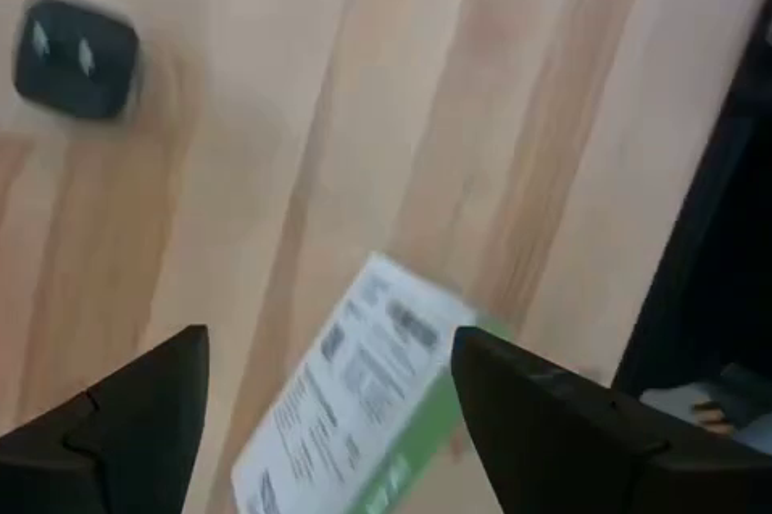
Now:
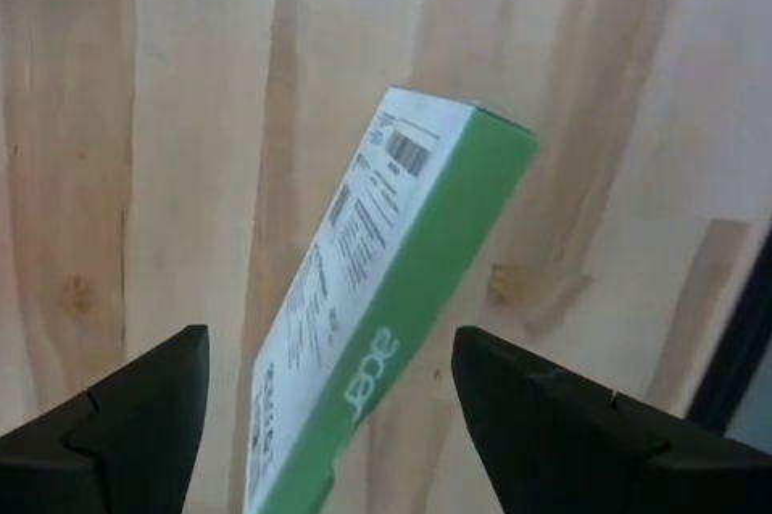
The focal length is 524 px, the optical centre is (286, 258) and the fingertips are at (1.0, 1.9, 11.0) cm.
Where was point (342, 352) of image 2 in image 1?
[367, 476]
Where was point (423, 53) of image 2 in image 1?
[400, 227]
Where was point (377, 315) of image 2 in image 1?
[398, 448]
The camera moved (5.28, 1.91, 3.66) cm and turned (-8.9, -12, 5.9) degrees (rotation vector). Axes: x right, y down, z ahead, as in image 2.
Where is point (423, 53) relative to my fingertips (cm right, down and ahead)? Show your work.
Same point in image 1: (400, 227)
Lens distortion: small
With the camera's turn undone = (400, 227) rotated by (8.9, 12, -5.9) degrees = (518, 120)
Parallax in x = 518 - 423 = 95 px
Pixels from centre = 518 - 286 = 232 px
Depth = (focal length * move right - pixels from centre * move ahead) / parallax = (524 * 5.28 - 232 * 3.66) / 95 = (2766.72 - 849.12) / 95 = 1917.6 / 95 = 20.2 cm
Right of the camera = (x - centre x) * depth / focal length = (423 - 286) * 20.2 / 524 = 5.3 cm
Down from the camera = (y - centre y) * depth / focal length = (53 - 258) * 20.2 / 524 = -7.9 cm
Offset = (right, down, depth) - fingertips = (5.3, -7.9, 20.2) - (1.0, 1.9, 11.0) = (4.3, -9.8, 9.2) cm
Is that point where the fingertips would close? no
